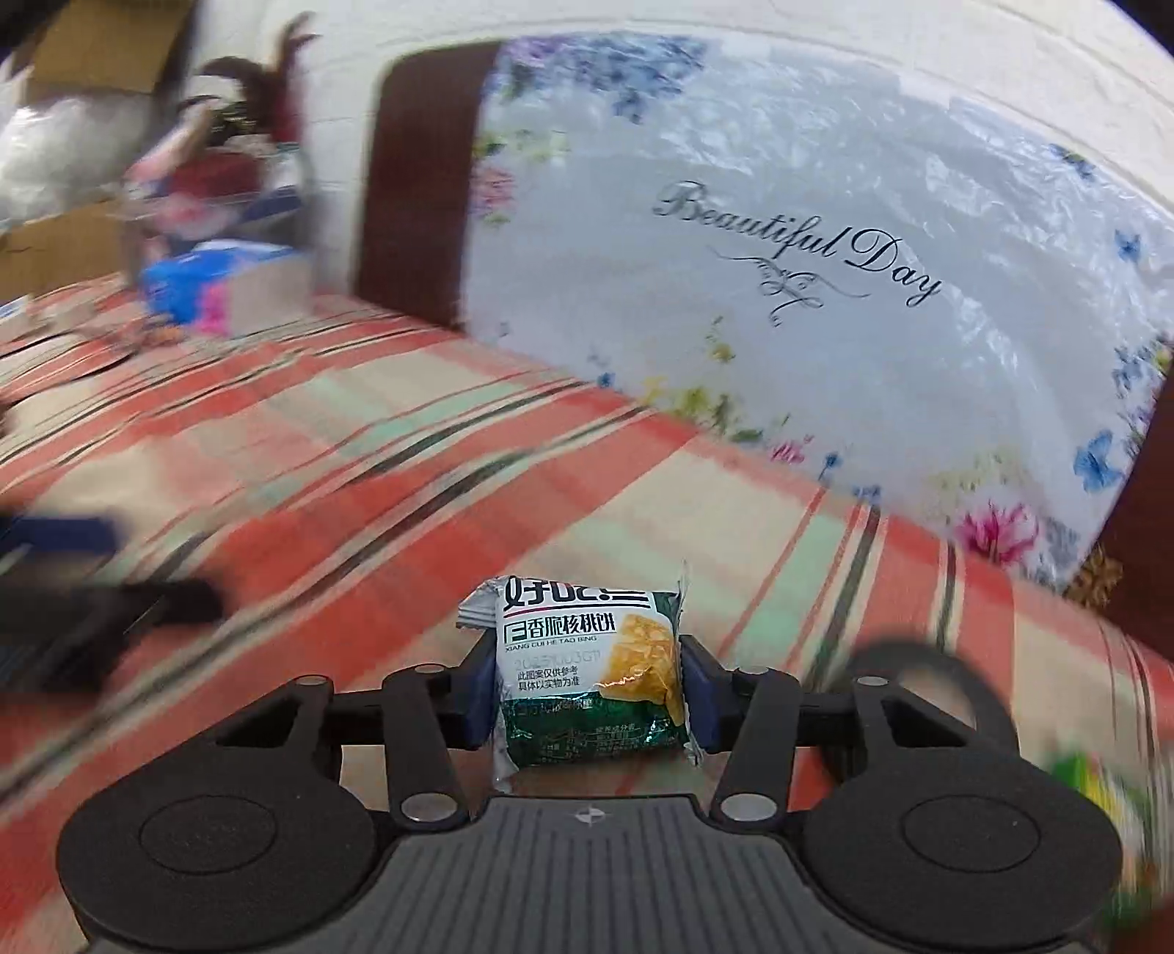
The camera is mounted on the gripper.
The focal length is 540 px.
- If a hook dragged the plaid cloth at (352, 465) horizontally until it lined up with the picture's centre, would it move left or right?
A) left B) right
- B
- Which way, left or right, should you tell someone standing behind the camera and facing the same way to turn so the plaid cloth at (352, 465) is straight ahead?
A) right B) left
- B
